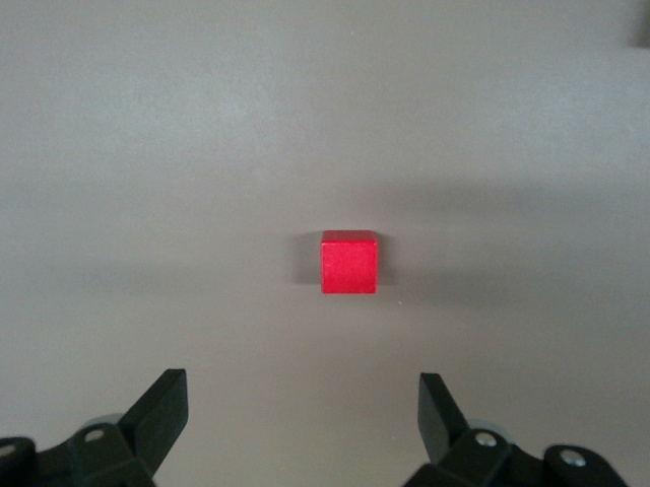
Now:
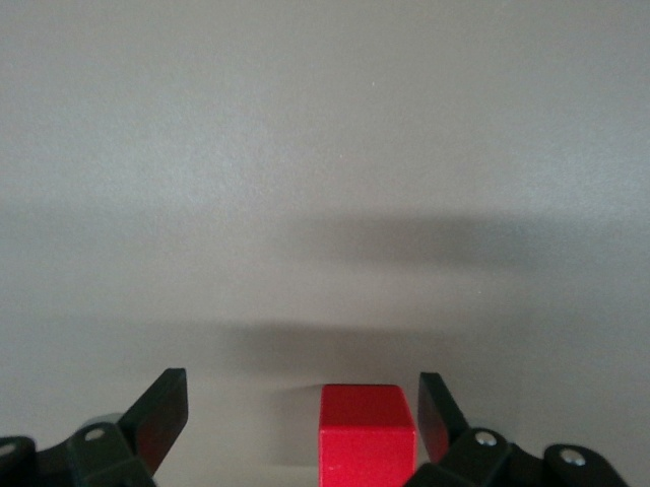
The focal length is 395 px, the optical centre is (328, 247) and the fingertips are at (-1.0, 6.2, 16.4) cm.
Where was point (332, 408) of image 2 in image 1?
[329, 236]
